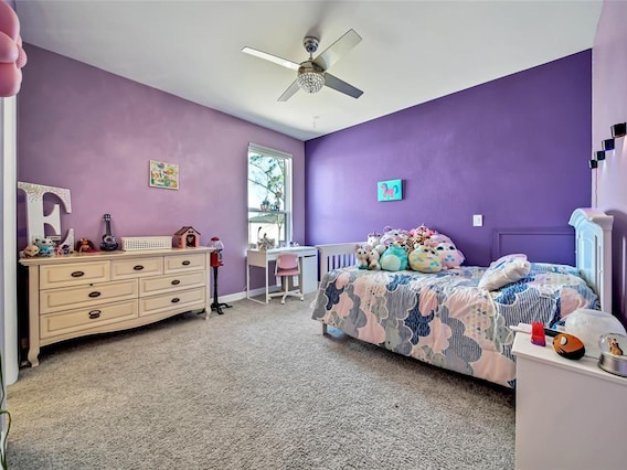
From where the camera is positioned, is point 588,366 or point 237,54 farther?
point 237,54

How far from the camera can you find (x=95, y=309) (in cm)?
232

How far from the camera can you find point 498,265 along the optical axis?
202 cm

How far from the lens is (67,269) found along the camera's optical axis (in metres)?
2.21

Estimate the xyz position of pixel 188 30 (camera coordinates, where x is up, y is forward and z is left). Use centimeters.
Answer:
(155, 212, 94)

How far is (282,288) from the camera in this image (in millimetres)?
4233

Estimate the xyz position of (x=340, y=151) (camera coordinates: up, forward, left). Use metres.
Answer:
(1.28, 4.17, -0.43)

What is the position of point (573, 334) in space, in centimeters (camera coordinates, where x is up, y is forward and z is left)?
(-37, 97, -97)

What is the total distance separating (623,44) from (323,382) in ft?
8.08

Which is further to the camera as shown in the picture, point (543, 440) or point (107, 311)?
point (107, 311)

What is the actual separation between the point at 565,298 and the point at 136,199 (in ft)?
12.0

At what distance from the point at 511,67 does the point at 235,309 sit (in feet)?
12.6

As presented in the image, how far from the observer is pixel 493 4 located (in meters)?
1.76

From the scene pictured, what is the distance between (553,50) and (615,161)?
55.8 inches

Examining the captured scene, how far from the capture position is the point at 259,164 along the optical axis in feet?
13.6

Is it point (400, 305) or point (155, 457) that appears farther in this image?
point (400, 305)

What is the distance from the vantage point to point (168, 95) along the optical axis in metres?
3.14

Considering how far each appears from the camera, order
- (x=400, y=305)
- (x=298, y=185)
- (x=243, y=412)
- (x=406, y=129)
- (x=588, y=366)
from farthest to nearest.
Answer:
(x=298, y=185) > (x=406, y=129) > (x=400, y=305) > (x=243, y=412) > (x=588, y=366)

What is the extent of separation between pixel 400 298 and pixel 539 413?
1.07 metres

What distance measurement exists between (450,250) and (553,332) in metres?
1.74

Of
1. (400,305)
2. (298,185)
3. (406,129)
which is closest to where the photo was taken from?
(400,305)

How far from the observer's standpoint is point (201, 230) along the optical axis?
3.48 meters

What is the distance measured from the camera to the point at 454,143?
118 inches
